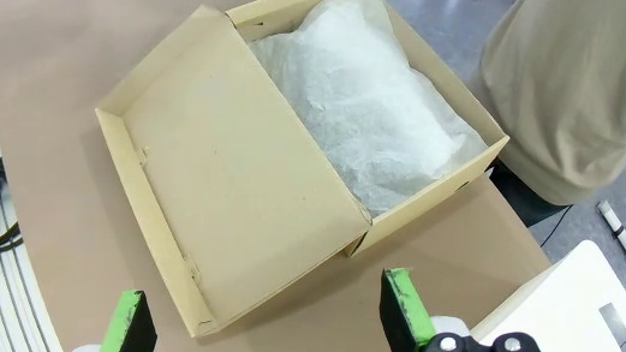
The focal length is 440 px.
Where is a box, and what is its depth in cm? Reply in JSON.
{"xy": [242, 207], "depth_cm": 47.8}
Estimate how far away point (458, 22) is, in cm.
208.3
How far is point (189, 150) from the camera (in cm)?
53.0
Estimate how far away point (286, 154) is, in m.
0.460
